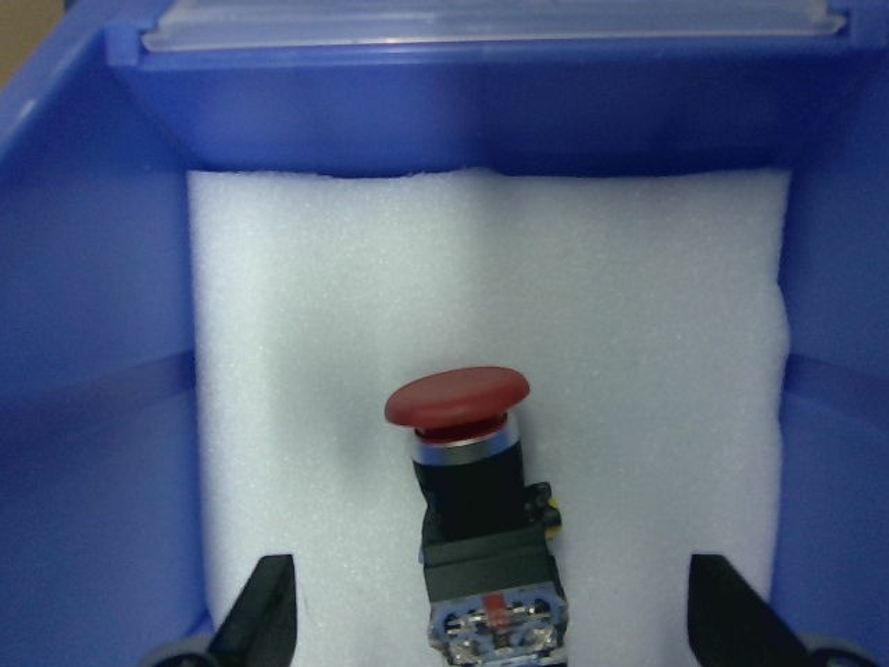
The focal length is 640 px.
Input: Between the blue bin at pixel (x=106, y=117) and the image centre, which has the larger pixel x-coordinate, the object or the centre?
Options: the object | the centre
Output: the centre
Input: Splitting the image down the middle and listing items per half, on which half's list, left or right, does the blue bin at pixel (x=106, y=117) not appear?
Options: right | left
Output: right
